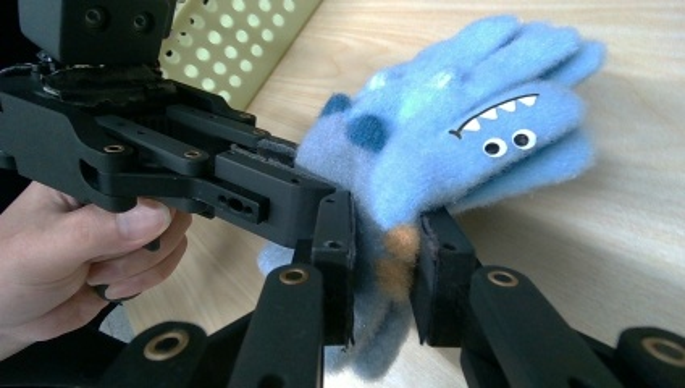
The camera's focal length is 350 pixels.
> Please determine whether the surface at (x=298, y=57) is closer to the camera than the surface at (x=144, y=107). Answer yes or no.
no
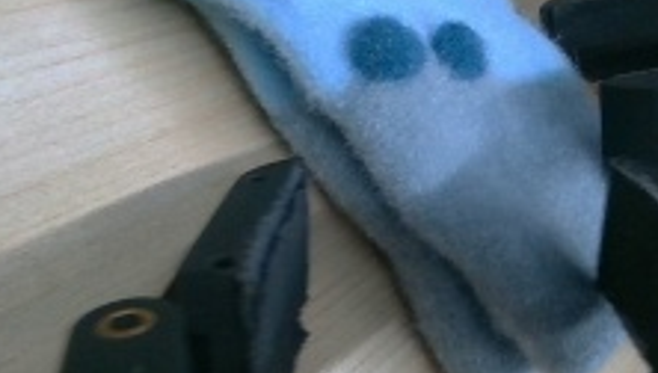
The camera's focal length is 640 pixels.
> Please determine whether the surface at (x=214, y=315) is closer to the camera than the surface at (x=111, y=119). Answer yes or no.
yes
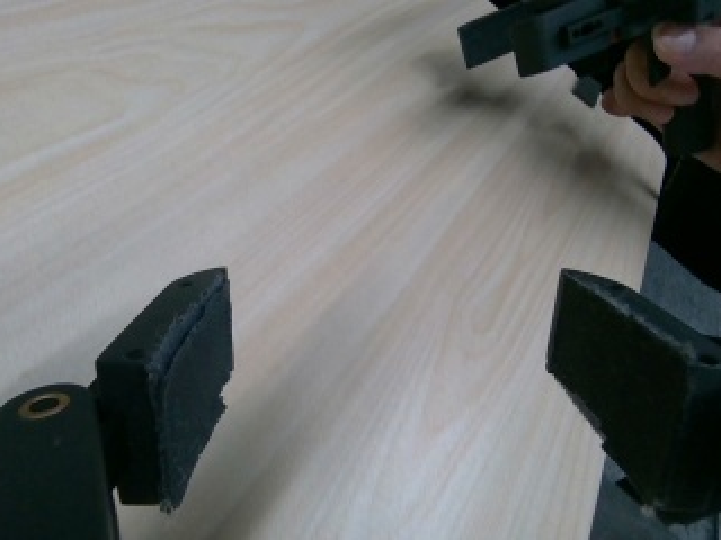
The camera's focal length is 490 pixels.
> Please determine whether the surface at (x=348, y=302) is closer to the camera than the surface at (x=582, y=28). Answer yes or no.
yes
